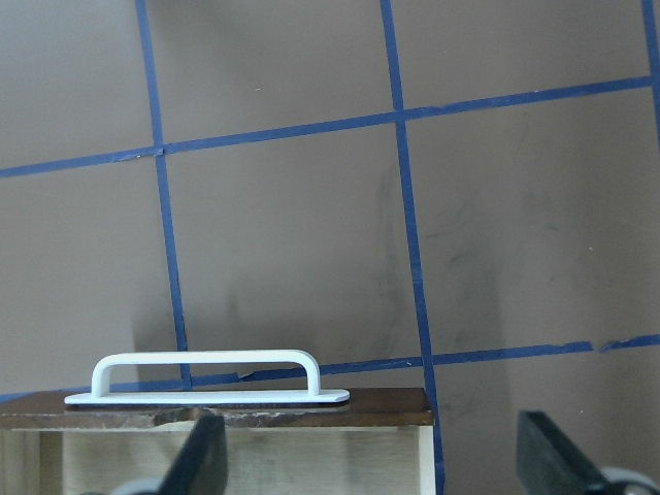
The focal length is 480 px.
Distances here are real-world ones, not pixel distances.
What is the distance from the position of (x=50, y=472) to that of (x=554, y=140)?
0.52 m

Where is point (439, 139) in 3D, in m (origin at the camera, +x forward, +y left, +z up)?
(0.457, -0.100, 0.100)

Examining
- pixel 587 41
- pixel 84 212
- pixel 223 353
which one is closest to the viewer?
pixel 223 353

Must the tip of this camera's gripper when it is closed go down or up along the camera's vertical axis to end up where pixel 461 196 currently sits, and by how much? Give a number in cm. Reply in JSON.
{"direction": "up", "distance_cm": 10.6}

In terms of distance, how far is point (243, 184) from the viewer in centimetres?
47.8

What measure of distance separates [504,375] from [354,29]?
14.36 inches

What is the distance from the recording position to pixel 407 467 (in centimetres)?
34.7

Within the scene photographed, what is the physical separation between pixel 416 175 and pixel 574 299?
19.0 centimetres

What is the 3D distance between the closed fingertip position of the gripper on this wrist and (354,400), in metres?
0.17

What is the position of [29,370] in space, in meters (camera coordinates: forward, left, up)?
(0.507, 0.328, -0.135)

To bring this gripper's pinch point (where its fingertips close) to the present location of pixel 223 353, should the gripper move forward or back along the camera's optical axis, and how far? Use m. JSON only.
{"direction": "forward", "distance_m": 0.182}

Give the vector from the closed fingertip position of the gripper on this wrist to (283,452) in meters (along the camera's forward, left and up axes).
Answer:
(0.197, 0.050, -0.096)

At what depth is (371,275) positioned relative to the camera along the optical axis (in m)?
0.47

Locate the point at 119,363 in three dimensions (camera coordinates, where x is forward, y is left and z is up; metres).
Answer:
(0.346, 0.158, -0.087)

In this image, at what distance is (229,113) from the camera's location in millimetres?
477

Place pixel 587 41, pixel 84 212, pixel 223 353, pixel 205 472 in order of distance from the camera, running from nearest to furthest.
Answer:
1. pixel 205 472
2. pixel 223 353
3. pixel 587 41
4. pixel 84 212

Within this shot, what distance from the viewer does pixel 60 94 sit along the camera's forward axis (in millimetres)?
495

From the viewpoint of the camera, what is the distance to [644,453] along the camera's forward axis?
1.463 ft

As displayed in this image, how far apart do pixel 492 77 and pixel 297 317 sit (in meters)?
0.30

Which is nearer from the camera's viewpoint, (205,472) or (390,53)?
(205,472)

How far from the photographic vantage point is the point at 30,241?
19.77 inches

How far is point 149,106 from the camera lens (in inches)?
19.11

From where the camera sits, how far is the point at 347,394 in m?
0.33

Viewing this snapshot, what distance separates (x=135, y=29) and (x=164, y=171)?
148 mm

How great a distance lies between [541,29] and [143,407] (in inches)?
18.36

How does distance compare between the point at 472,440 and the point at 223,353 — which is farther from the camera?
the point at 472,440
